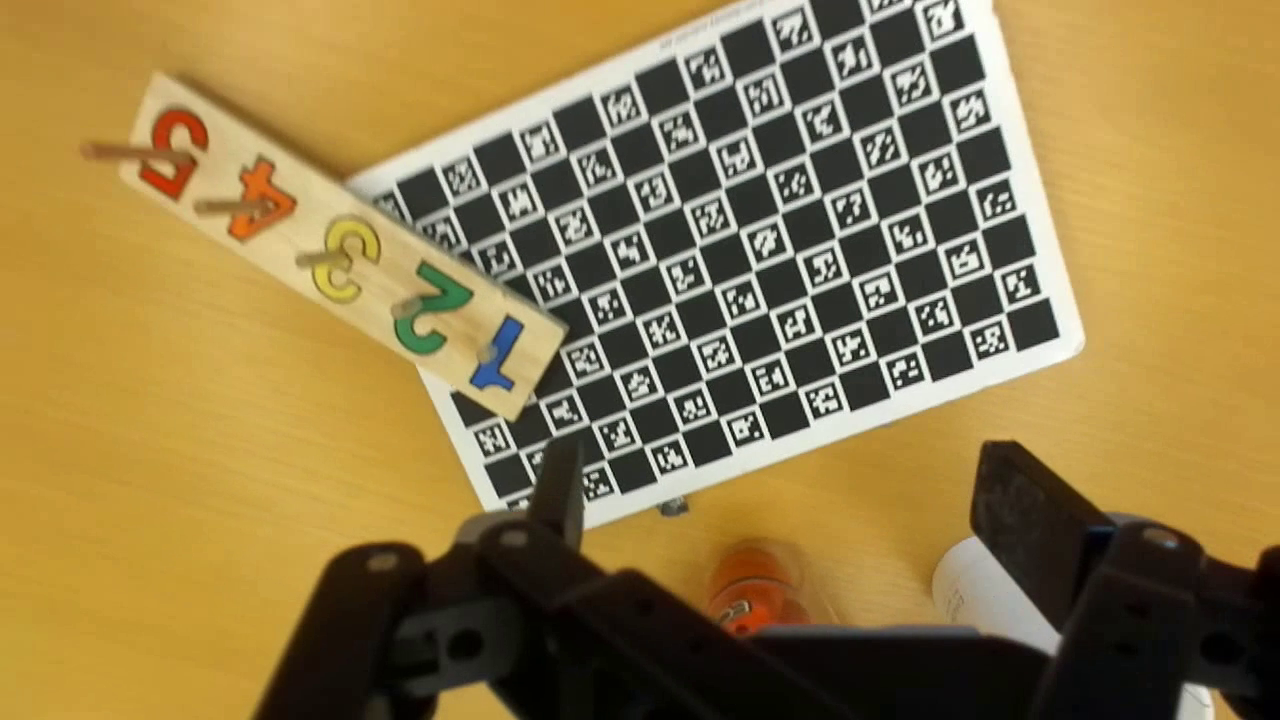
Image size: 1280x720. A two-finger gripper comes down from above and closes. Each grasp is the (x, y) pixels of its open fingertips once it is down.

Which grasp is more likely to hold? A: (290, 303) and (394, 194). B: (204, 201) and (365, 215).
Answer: A

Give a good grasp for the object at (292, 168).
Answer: [[304, 317], [377, 177]]

